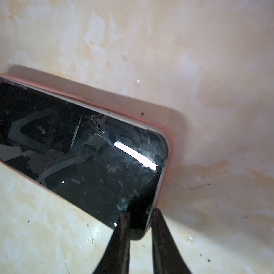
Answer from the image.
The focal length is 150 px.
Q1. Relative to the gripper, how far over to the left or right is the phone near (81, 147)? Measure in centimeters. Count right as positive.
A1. -3.9

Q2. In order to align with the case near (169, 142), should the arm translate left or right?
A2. right

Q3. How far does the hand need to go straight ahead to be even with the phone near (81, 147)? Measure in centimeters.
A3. 2.9

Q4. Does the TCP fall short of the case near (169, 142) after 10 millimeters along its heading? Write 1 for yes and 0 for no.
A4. 1

